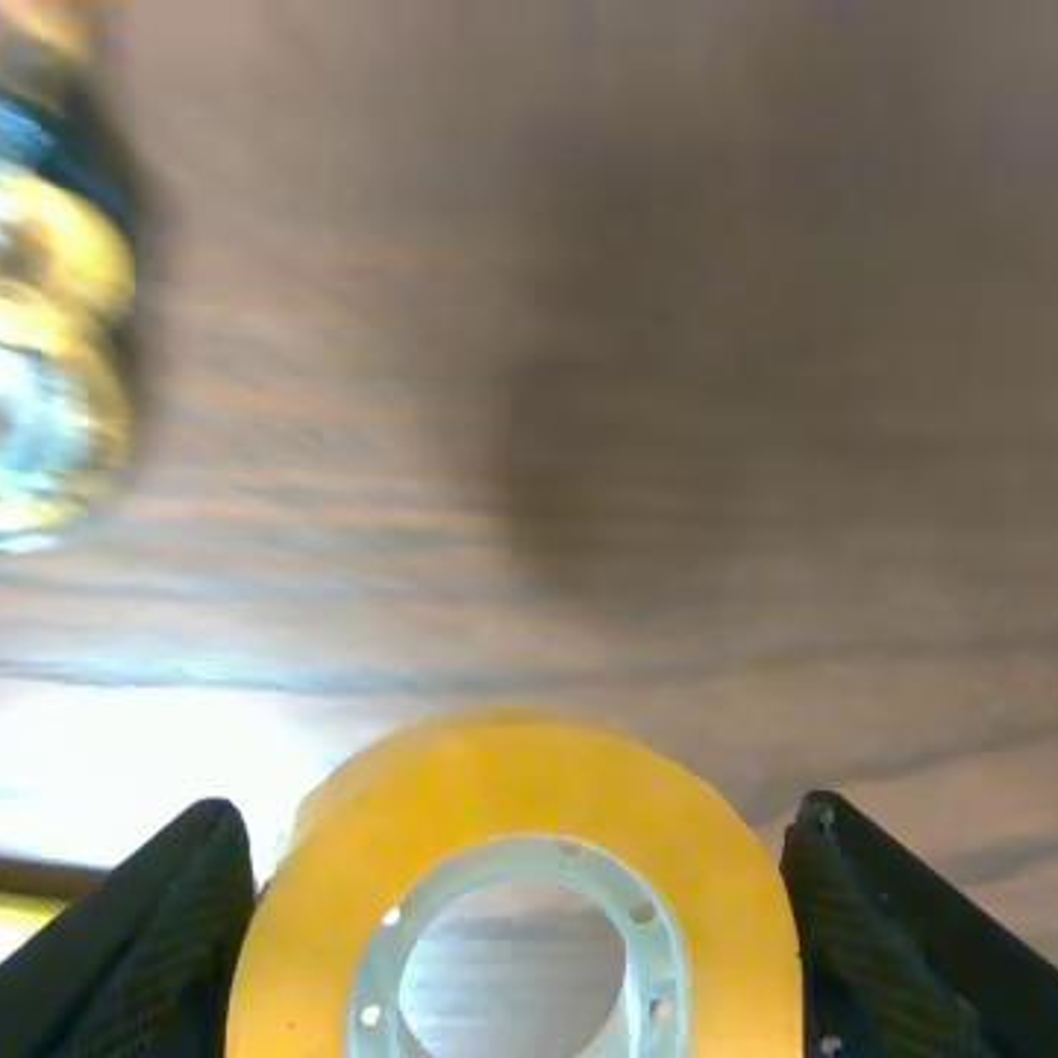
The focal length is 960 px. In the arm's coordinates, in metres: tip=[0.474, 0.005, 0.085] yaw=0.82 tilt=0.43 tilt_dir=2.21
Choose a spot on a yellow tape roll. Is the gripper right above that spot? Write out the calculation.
Yellow tape roll: pixel (515, 780)
Going straight down, the gripper lands at: (465, 702)
Offset right in the picture ≈ 0.000 m
Offset up in the picture ≈ 0.013 m (as if seen from straight overhead; perspective puts the point's pixel below the landing spot)
Picture right, in the arm's axes = (cos(yaw), sin(yaw)) = (cos(0.82), sin(0.82)) = (0.682, 0.731)
Picture up, in the arm's axes = (-sin(yaw), cos(yaw)) = (-0.731, 0.682)
Move = offset right × picture right + offset up × picture up = 0.000 × (0.682, 0.731) + 0.013 × (-0.731, 0.682) = (-0.010, 0.009) m
Target = tip + move = (0.474, 0.005) + (-0.010, 0.009) = (0.464, 0.014) m
Length of the move = √((-0.010)² + 0.009²) = 0.013 m
Lined up (within 0.02 m)? 0.013 < 0.02, so yes
